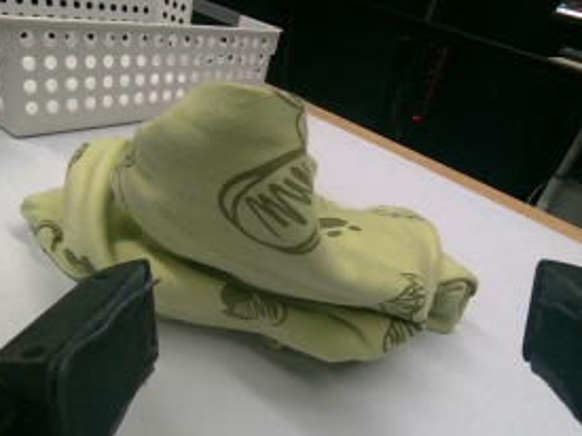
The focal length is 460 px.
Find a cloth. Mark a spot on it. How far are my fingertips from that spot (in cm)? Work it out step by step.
Where the fingertips would meet: pixel (337, 287), depth ≈ 11.2 cm
Cloth: pixel (284, 267), depth ≈ 15.2 cm
Ahead = object depth - fingertip depth = 15.2 - 11.2 = 4.0 cm
Right of the fingertips ≈ -1.4 cm
Down from the fingertips ≈ -0.3 cm
Distance = sqrt(ahead^2 + right^2 + down^2) = sqrt(4.0^2 + (-1.4)^2 + (-0.3)^2) = 4.2 cm
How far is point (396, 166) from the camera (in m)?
0.461
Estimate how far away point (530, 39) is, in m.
1.478
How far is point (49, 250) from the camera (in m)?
0.227
